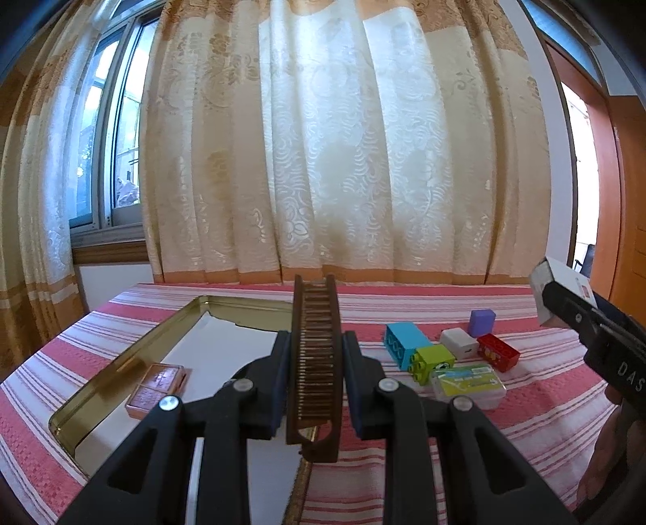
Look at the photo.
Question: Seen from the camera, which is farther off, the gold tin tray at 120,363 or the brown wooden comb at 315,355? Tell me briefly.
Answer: The more distant is the gold tin tray.

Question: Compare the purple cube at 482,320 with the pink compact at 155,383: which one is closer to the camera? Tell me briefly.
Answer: Going with the pink compact.

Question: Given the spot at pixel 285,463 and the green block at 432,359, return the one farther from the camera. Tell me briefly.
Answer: The green block at 432,359 is further away.

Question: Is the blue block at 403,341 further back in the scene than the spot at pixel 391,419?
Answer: yes

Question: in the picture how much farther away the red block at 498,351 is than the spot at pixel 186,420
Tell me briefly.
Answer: My estimate is 17.7 centimeters.

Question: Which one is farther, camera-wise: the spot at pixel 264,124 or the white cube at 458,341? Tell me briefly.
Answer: The spot at pixel 264,124 is the more distant one.

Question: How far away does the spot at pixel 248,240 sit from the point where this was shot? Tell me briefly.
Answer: Approximately 50.3 centimeters.

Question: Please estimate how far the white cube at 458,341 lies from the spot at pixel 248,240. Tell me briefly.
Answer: Just about 43.2 centimeters.

